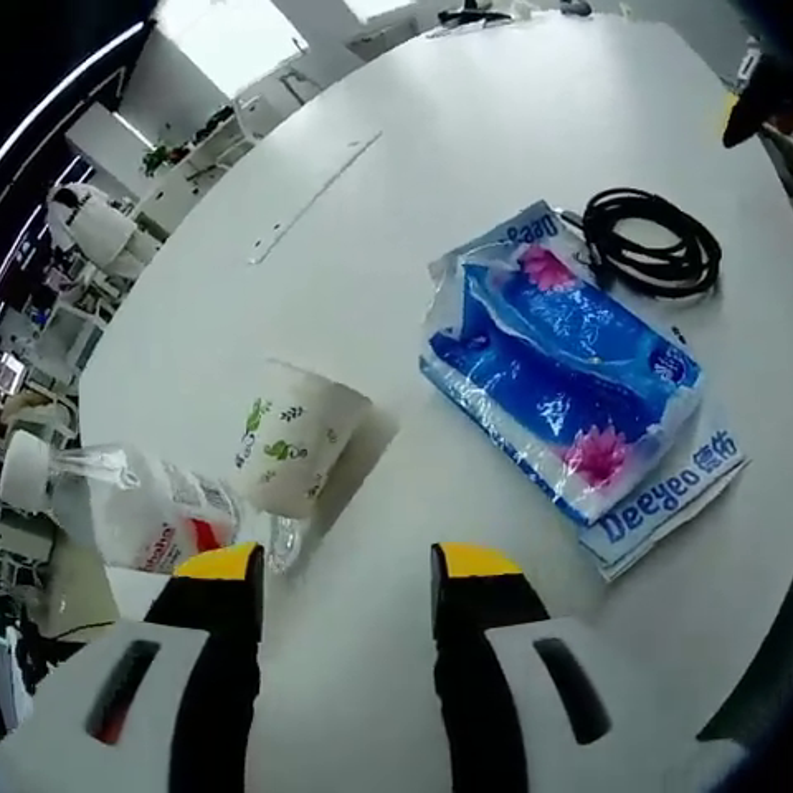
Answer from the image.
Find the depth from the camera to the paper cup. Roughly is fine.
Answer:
Somewhere near 18 centimetres.
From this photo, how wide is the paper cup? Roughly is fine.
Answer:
I'd estimate 5 centimetres.
